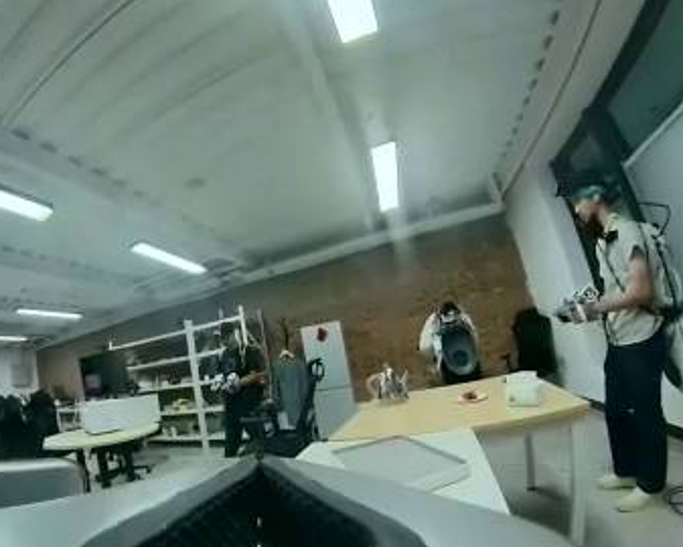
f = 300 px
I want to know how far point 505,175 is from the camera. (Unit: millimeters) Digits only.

3745

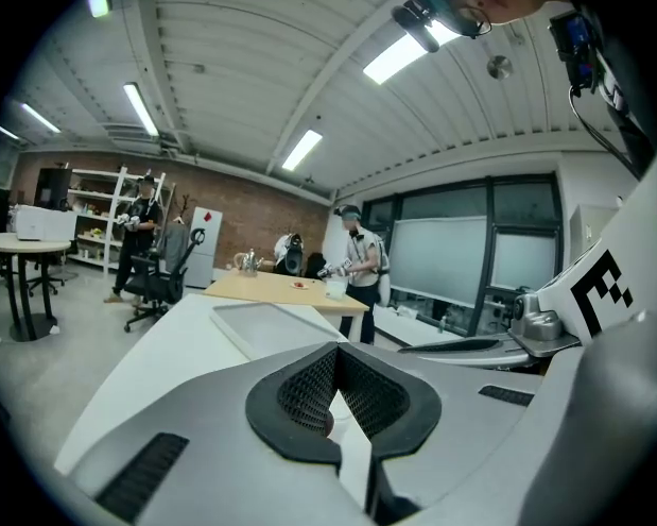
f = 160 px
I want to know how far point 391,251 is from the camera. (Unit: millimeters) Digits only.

2897

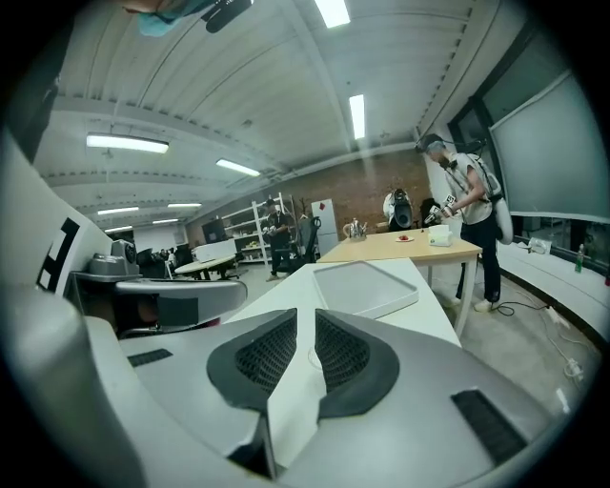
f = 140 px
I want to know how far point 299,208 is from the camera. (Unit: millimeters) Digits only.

4297

